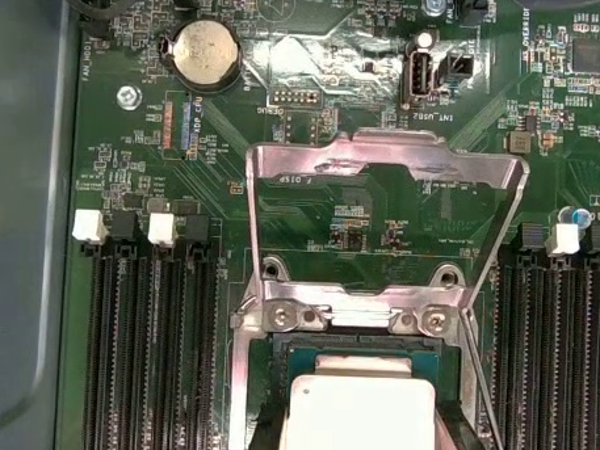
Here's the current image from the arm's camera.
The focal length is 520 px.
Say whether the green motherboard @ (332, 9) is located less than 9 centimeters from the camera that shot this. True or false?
False

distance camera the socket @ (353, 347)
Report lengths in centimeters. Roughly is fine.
16 centimeters.

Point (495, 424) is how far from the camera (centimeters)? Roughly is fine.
Roughly 15 centimeters from the viewpoint.

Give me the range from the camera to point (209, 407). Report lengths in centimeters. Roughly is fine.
Estimated at 16 centimeters.

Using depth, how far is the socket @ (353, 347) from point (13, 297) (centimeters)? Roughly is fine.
My estimate is 9 centimeters.

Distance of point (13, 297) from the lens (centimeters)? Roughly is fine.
The camera is 14 centimeters from point (13, 297).

